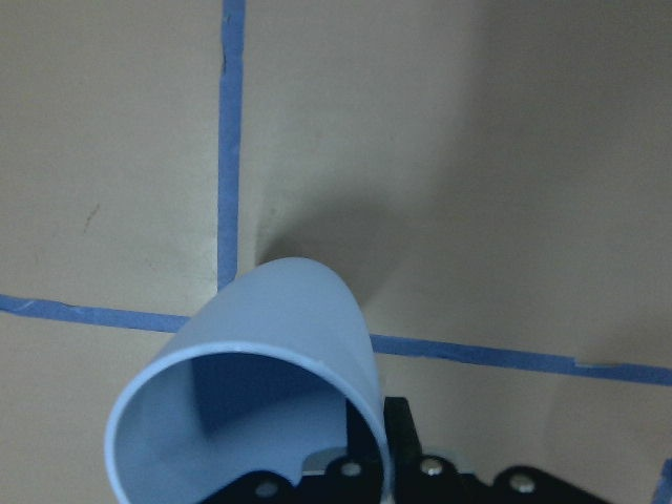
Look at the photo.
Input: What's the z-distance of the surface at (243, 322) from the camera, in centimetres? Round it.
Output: I'd say 15 centimetres.
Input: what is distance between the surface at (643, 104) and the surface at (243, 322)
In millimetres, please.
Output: It comes to 198 millimetres.
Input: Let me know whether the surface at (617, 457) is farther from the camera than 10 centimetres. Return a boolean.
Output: true
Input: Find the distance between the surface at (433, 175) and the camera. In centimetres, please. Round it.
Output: Roughly 23 centimetres.
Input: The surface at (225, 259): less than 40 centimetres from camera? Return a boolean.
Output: true
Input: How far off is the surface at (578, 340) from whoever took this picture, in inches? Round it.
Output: The surface at (578, 340) sits about 10 inches away.
